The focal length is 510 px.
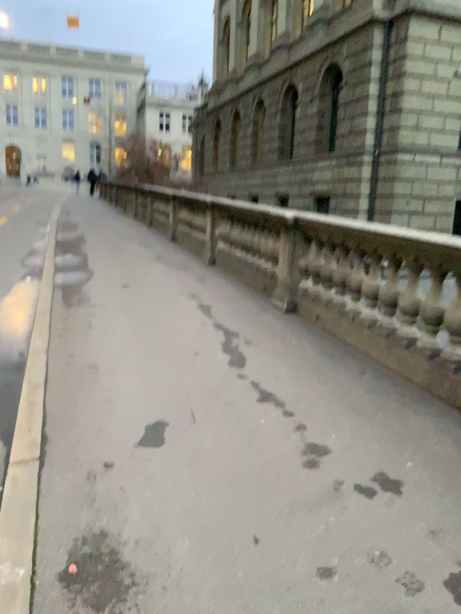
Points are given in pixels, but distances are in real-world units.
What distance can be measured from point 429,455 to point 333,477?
60 cm

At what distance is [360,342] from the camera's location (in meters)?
4.32

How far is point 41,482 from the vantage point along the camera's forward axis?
256 cm

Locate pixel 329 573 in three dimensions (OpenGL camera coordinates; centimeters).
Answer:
(38, -103, -193)

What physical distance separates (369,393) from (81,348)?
2291 millimetres

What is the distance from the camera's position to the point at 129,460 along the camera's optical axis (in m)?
2.72

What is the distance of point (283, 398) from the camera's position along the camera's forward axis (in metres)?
3.49

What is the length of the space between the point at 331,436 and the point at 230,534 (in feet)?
3.35

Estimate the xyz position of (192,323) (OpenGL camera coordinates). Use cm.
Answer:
(-35, -22, -476)

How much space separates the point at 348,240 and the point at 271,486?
9.29ft

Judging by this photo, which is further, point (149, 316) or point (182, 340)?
point (149, 316)

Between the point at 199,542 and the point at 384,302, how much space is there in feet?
8.62

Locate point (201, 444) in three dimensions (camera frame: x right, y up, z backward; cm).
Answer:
(-16, -82, -293)

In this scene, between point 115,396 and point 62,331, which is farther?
point 62,331

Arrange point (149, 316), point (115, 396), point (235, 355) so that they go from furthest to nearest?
point (149, 316) → point (235, 355) → point (115, 396)

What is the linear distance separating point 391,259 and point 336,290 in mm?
798

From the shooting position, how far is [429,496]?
8.00 feet

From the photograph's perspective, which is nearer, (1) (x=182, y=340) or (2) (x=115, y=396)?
(2) (x=115, y=396)

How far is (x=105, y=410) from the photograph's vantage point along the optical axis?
3275 millimetres

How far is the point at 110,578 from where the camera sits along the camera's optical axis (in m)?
1.87

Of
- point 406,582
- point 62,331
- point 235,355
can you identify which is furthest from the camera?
point 62,331

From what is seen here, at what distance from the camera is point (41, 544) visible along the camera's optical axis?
2072 mm

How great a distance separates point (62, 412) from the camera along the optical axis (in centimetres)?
324
